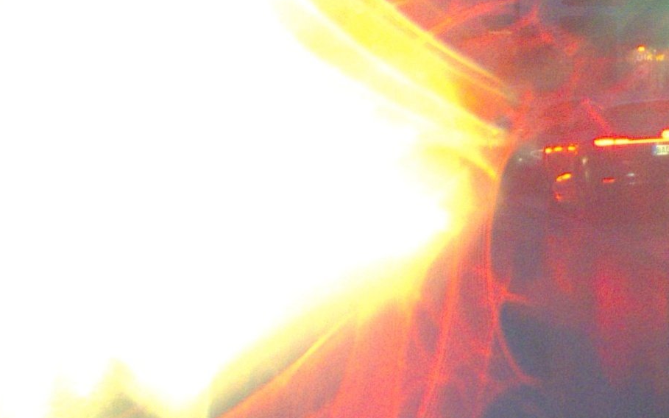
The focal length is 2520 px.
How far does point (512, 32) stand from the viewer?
191 feet

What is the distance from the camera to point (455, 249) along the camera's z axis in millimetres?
39576

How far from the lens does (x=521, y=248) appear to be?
1494 inches

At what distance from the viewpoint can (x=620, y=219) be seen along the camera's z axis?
1133 inches

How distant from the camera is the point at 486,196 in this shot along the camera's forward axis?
1566 inches

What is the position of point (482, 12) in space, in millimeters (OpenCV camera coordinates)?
(4077, -5401, 69517)

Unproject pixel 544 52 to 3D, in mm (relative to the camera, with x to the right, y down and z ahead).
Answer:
(5619, -4172, 67442)

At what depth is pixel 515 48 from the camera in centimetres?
5835

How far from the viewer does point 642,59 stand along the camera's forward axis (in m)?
58.1

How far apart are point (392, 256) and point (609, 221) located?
1113cm

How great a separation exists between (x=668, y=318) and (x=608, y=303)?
709 mm

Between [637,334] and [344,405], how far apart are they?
16.7 metres

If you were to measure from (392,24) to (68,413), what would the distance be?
45.9ft

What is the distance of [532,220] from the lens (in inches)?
1495

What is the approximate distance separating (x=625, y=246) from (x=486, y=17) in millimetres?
41269

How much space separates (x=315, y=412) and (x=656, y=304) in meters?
17.2

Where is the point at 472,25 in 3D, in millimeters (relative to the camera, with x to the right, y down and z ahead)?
(3798, -5036, 69511)

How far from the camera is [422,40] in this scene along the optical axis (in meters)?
69.6
